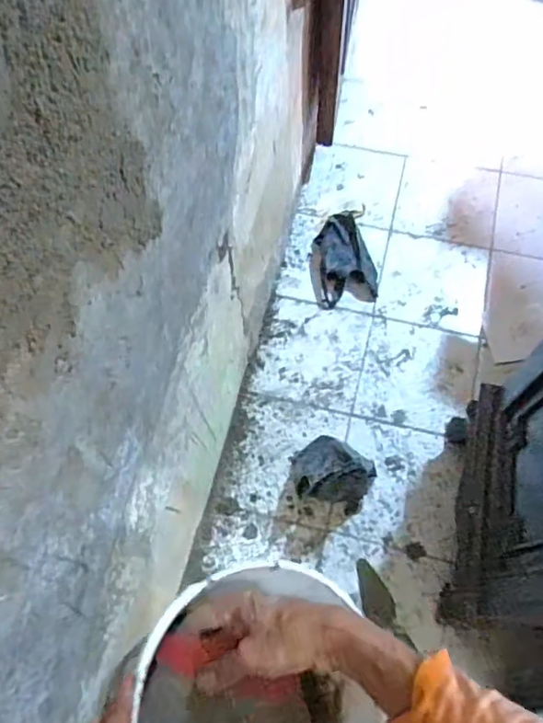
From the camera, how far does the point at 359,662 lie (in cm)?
45.6

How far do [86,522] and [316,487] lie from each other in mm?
669

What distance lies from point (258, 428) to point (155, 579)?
512mm

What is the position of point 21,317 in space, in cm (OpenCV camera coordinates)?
(-21.9, -3.8, 50.0)

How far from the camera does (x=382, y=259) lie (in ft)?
5.518

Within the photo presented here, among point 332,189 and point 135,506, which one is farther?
point 332,189

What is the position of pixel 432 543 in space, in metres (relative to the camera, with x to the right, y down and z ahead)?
(0.385, 0.436, 1.367)

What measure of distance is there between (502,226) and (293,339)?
72.3 cm

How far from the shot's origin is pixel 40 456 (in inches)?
22.83

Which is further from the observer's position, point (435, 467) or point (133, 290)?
point (435, 467)

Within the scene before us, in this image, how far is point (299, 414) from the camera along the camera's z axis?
1514mm

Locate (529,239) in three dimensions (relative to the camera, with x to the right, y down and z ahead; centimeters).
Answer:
(74.5, -35.2, 164.4)

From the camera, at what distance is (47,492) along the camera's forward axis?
2.000 feet

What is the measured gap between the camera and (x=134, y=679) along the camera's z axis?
0.460 m

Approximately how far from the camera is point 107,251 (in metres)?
0.630

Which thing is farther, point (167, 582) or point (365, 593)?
point (365, 593)

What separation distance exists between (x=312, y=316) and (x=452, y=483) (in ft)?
1.898

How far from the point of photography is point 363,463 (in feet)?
4.734

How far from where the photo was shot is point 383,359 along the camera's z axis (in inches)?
61.69

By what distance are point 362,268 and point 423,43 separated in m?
0.998

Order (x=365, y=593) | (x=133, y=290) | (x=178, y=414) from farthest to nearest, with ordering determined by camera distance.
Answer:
(x=365, y=593) > (x=178, y=414) > (x=133, y=290)

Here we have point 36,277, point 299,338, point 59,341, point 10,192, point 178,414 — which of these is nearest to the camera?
point 10,192

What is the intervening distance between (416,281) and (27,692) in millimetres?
1364
